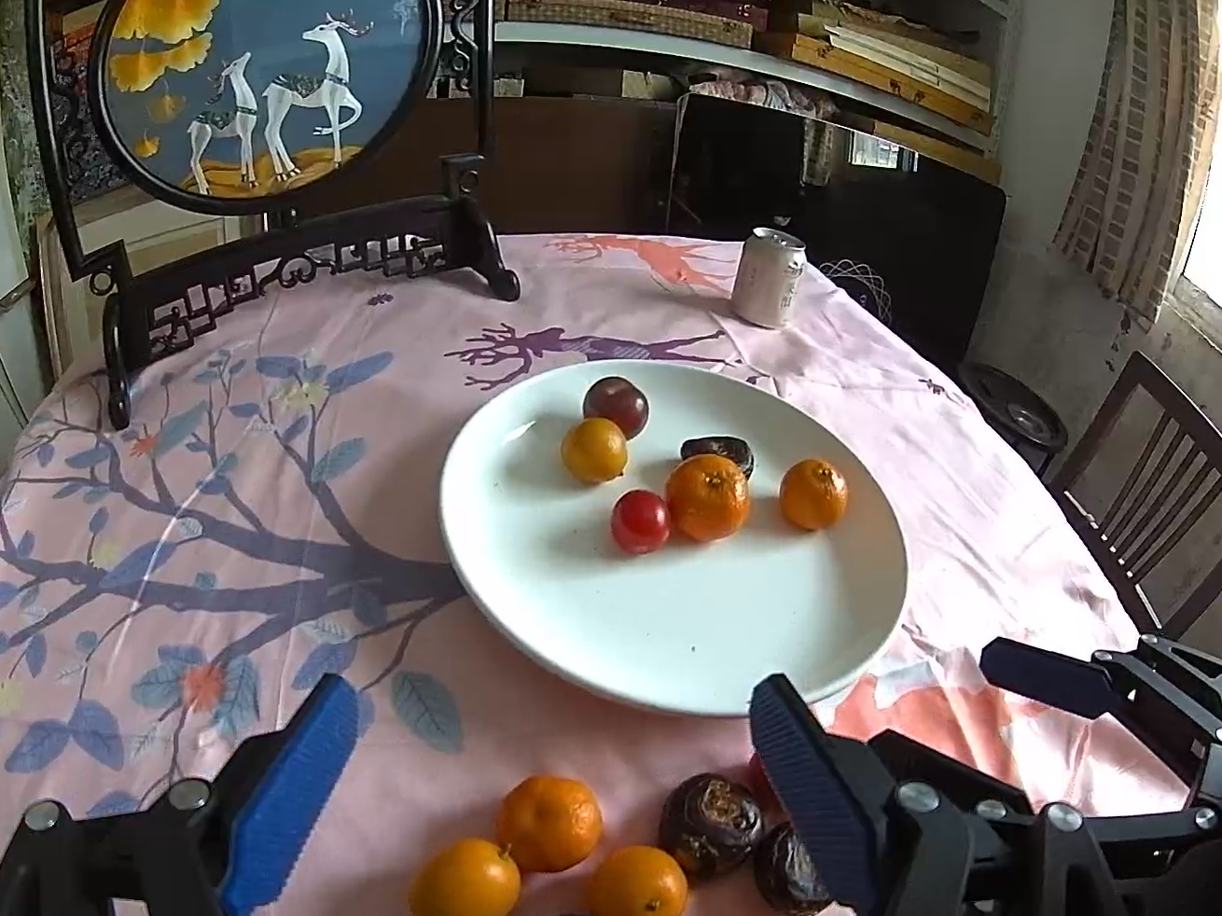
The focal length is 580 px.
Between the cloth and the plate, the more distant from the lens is the cloth.
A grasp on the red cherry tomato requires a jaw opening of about 30 millimeters.
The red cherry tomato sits 283 millimeters from the camera.
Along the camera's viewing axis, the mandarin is 286 millimeters out.
